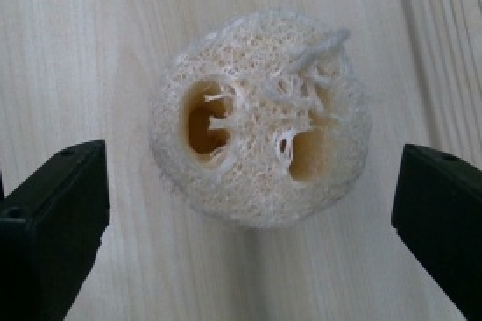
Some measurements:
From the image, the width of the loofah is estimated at 61 mm.
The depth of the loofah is 107 mm.
